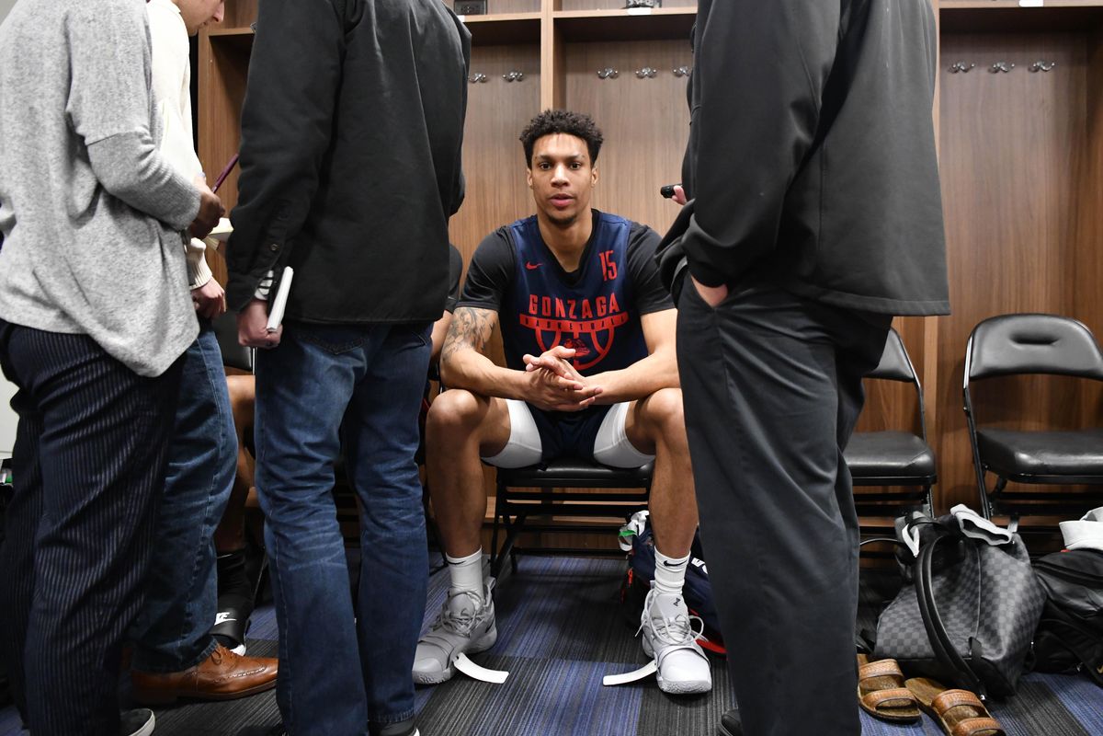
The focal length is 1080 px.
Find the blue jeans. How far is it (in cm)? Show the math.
Location: (189, 518)
Endpoints: (170, 670), (210, 322)
Apparent size = √((210 - 170)² + (670 - 322)²) = 350 px
Actual size ≈ 65.3 cm
Depth = focal length × actual size / apparent size = 1080 × 65.3 / 350 = 201.5 cm
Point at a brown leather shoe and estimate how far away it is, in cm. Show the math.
Location: (206, 680)
Endpoints: (132, 690), (276, 670)
Apparent size = √((276 - 132)² + (690 - 670)²) = 145 px
Actual size ≈ 28.8 cm
Depth = focal length × actual size / apparent size = 1080 × 28.8 / 145 = 214.5 cm
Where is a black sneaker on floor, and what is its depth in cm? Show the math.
Location: (233, 602)
Endpoints: (232, 651), (236, 549)
Apparent size = √((236 - 232)² + (651 - 549)²) = 102 px
Actual size ≈ 23.8 cm
Depth = focal length × actual size / apparent size = 1080 × 23.8 / 102 = 252.0 cm
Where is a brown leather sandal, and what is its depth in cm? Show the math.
Location: (884, 691)
Endpoints: (858, 654), (909, 722)
Apparent size = √((909 - 858)² + (722 - 654)²) = 85 px
Actual size ≈ 16.4 cm
Depth = focal length × actual size / apparent size = 1080 × 16.4 / 85 = 208.4 cm
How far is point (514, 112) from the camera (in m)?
3.623
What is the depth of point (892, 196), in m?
1.559
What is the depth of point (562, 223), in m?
2.725
